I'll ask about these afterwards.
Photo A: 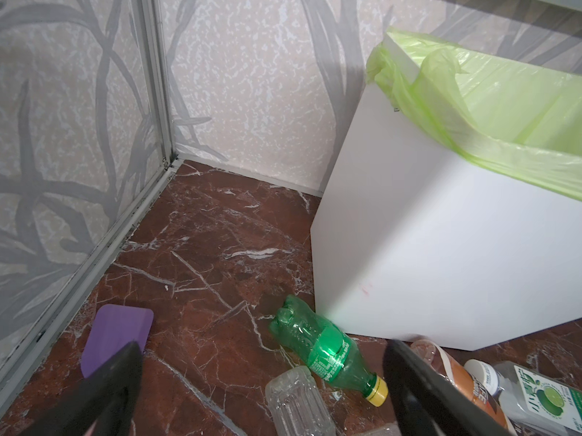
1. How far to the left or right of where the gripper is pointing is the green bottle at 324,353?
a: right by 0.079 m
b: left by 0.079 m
a
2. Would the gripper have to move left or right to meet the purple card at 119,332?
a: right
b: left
b
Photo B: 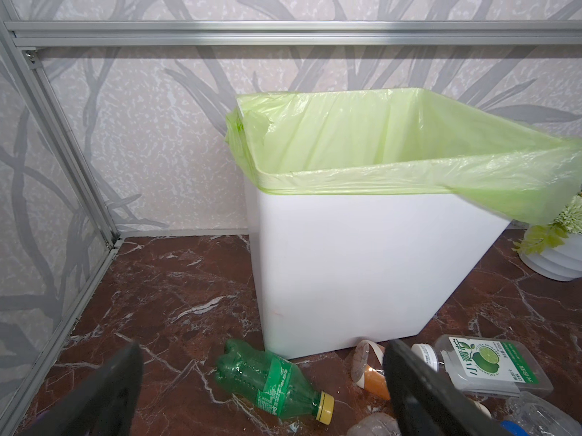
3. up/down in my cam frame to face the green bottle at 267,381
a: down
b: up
a
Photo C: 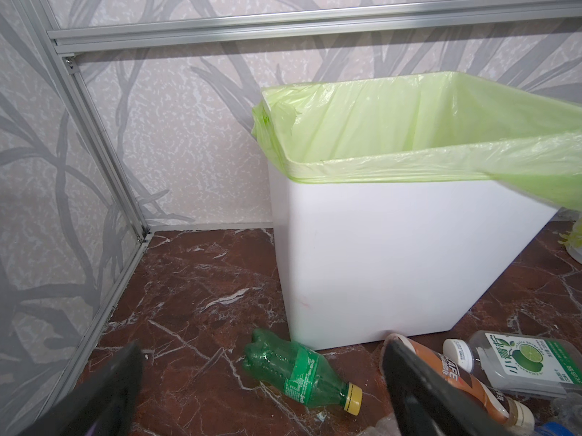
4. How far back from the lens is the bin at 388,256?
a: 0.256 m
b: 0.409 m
a
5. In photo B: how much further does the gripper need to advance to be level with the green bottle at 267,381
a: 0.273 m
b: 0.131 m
b
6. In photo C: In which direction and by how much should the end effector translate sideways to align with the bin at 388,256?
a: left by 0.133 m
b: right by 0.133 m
b
